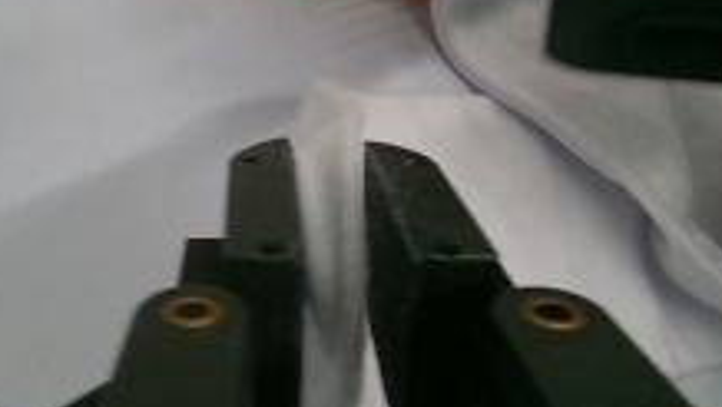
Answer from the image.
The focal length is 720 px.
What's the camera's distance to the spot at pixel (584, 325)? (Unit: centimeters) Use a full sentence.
The camera sees the spot at pixel (584, 325) at a depth of 7.1 cm.
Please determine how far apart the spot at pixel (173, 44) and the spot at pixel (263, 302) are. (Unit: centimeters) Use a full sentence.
The spot at pixel (173, 44) and the spot at pixel (263, 302) sit about 9.7 cm from each other.
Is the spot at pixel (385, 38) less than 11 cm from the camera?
no
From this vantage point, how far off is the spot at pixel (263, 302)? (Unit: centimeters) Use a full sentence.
The depth of the spot at pixel (263, 302) is 7.6 cm.
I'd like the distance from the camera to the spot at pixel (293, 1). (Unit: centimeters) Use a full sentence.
The distance between the lens and the spot at pixel (293, 1) is 18.3 cm.
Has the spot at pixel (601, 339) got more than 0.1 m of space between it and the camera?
no
